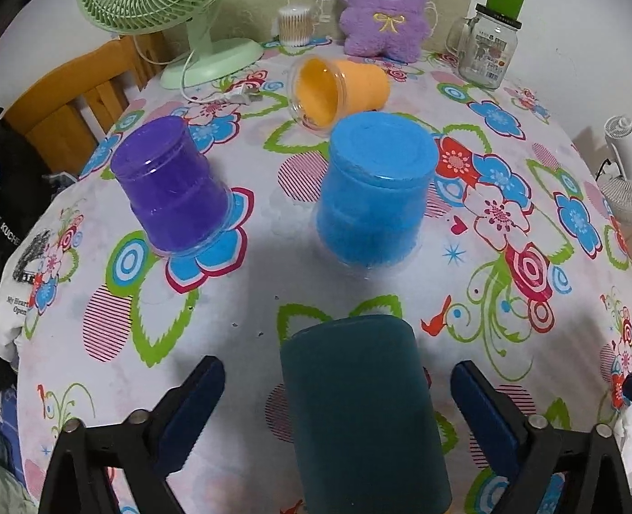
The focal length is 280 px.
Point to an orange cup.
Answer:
[333, 88]

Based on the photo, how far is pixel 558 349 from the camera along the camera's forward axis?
0.464 feet

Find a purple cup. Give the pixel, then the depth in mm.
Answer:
(170, 189), 144 mm

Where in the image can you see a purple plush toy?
(383, 9)

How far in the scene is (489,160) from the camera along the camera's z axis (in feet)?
0.760

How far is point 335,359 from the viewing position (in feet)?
0.336

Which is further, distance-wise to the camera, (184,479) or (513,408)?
(184,479)

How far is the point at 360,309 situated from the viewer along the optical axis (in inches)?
6.46

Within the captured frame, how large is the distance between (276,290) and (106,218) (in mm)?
190

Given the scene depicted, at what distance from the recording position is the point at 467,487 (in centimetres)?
10.5

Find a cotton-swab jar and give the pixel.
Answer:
[295, 25]

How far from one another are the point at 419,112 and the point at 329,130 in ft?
0.366

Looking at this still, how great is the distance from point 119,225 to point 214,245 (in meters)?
0.107

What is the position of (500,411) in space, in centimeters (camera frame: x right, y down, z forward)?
(5.8, 4.8, 6.4)

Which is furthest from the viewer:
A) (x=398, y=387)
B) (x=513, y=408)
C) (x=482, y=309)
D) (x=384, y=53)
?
(x=384, y=53)

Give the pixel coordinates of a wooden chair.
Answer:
(71, 99)

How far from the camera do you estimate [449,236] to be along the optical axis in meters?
0.187

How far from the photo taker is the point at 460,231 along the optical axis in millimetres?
189

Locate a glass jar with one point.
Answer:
(490,49)

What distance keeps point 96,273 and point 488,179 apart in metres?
0.358

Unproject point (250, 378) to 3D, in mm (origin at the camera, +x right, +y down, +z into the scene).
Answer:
(-39, 69, 146)

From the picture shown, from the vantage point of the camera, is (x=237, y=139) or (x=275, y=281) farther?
(x=237, y=139)

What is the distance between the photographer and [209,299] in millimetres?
170
